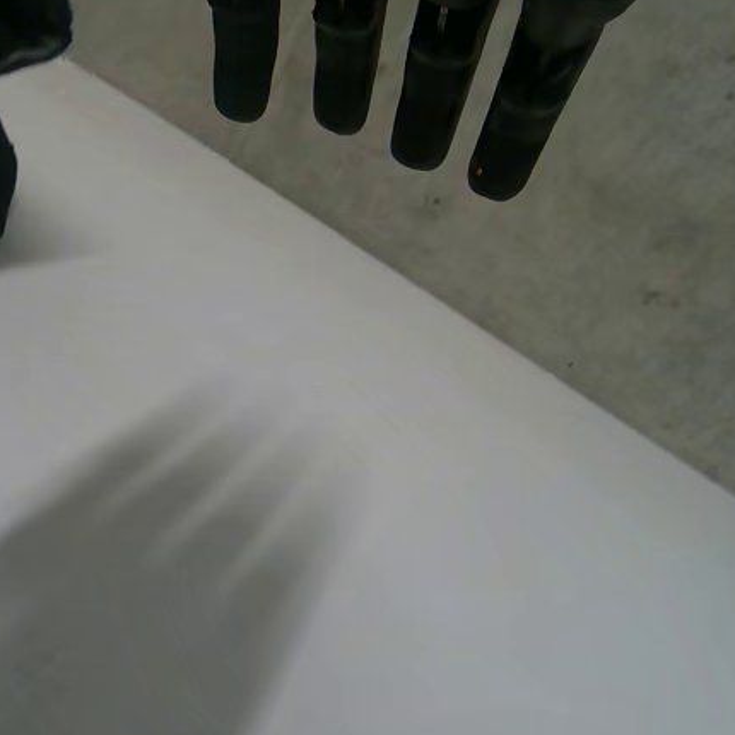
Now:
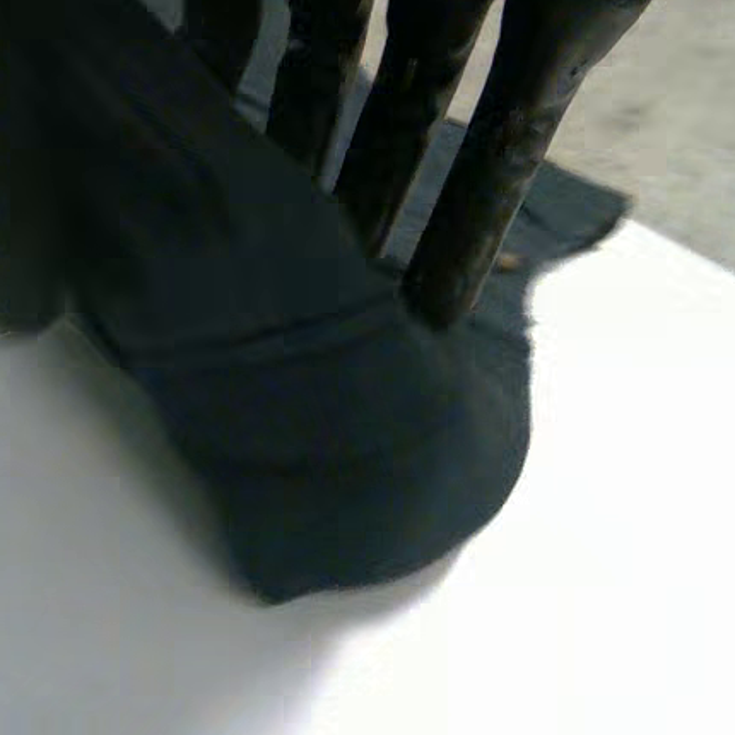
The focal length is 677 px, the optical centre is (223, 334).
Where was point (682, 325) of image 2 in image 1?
[440, 408]
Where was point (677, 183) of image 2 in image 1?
[474, 269]
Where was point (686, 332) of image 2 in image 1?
[441, 415]
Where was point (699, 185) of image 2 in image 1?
[492, 272]
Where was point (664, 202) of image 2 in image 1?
[463, 285]
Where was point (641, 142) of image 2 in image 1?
[444, 230]
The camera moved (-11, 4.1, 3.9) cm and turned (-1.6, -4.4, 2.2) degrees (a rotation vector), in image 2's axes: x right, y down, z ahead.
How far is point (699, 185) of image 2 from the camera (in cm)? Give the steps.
Match in image 1: (492, 272)
Lens distortion: too large to triangulate
Depth by eye: about 57.3 cm
